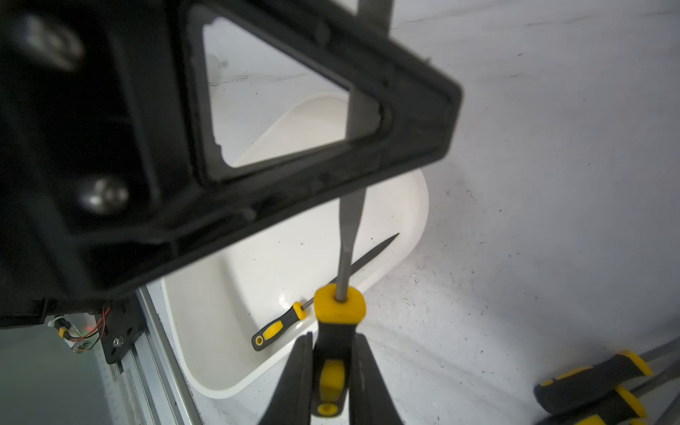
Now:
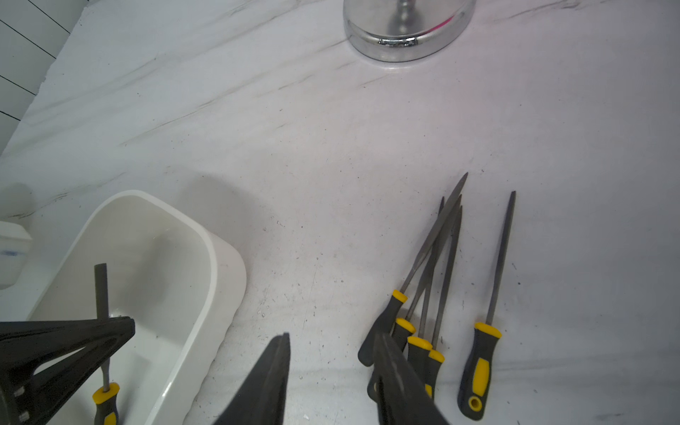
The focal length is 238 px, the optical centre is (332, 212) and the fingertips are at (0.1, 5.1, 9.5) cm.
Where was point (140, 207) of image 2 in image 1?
[332, 114]
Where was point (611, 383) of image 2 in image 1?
out of view
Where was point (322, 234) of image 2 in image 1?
[526, 230]
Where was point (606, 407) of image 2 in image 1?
out of view
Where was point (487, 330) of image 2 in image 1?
out of view
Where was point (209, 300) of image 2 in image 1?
[406, 235]
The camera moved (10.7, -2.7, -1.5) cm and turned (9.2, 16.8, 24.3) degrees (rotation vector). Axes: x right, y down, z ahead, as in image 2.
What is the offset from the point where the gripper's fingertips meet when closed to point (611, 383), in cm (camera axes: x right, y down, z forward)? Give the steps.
Match in image 1: out of view, so can't triangulate
Depth ≈ 16.7 cm
Right of the camera ≈ 19.7 cm
Down from the camera ≈ 11.2 cm
From the fingertips = (right, down, depth) - fingertips = (19.7, 11.2, 16.7) - (0.1, 5.1, 9.5) = (19.6, 6.1, 7.2) cm
Between the fingers? no
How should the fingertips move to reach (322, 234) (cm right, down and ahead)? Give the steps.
Match in image 1: (526, 230)
Lens distortion: small
With the camera's turn undone = (526, 230) rotated by (-9.2, -16.8, -24.3) degrees = (431, 206)
Parallax in x = 431 - 322 = 109 px
Pixels from centre = 431 - 332 = 99 px
Depth = (focal length × move right - pixels from centre × move ahead) / parallax = (238 × 10.7 - 99 × (-1.5)) / 109 = (2546.6 - (-148.5)) / 109 = 2695.1 / 109 = 24.7 cm
Right of the camera ≈ -1.0 cm
Down from the camera ≈ 2.1 cm
From the fingertips = (right, down, depth) - fingertips = (-1.0, 2.1, 24.7) - (0.1, 5.1, 9.5) = (-1.1, -3.0, 15.2) cm
Between the fingers? no
